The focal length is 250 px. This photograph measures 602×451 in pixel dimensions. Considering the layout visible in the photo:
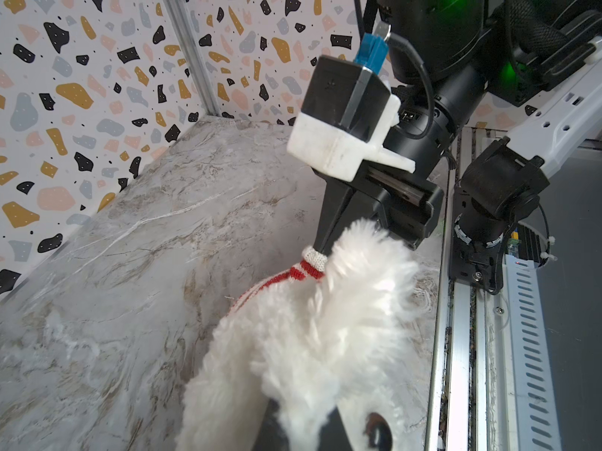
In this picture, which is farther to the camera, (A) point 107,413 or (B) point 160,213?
(B) point 160,213

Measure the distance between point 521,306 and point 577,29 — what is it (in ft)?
1.071

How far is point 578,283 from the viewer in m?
0.375

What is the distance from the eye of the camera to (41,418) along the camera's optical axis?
0.329 meters

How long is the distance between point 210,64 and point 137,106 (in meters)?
0.252

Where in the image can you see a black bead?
(379,429)

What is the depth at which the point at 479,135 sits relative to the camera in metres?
0.613

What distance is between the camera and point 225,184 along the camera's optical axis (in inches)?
23.48

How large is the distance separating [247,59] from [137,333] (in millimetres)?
689

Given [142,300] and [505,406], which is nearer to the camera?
[505,406]

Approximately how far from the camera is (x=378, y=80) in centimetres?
11.9

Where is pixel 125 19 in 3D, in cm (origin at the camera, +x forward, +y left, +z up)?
(59.8, 39.8, 43.7)

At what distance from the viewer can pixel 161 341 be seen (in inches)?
14.91

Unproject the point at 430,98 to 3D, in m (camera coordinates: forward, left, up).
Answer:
(0.182, -0.090, 0.082)

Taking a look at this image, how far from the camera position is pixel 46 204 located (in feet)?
1.704

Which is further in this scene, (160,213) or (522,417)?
(160,213)

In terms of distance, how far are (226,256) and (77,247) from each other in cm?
32.7

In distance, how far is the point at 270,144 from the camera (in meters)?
0.678
